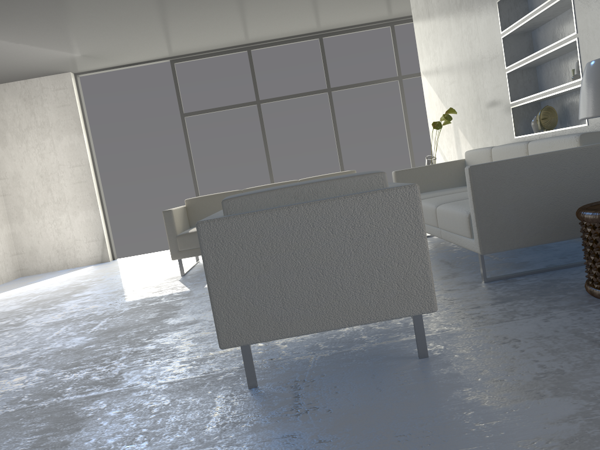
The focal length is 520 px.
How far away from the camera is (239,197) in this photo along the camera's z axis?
176 centimetres

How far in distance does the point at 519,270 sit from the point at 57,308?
3.32 metres

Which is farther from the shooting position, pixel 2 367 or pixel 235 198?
pixel 2 367

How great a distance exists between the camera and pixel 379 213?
1709 mm

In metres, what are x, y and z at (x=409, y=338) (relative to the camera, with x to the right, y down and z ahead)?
(0.42, 0.44, 1.99)

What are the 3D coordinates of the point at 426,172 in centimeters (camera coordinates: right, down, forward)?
(105, -43, 429)

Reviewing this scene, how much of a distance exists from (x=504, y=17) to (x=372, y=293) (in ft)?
9.52

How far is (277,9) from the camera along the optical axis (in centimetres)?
564

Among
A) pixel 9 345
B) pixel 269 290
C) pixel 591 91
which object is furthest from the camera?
pixel 9 345

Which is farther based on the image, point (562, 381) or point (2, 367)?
point (2, 367)

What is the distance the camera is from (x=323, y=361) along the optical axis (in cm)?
191

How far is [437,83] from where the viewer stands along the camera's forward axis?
540cm

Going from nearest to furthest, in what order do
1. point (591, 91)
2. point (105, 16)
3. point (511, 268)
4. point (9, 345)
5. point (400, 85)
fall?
point (591, 91)
point (511, 268)
point (9, 345)
point (105, 16)
point (400, 85)

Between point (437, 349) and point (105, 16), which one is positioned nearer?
point (437, 349)

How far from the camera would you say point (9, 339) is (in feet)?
10.5

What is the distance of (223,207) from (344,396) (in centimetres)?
73

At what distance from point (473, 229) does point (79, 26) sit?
4.42 meters

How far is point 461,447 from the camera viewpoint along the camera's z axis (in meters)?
1.21

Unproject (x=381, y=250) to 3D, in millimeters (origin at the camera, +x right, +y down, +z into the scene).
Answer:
(269, 84, 1720)

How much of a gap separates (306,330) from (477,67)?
335 centimetres

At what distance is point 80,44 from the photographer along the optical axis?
567cm

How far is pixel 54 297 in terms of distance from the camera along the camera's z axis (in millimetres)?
4613

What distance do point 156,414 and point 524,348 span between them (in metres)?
1.22
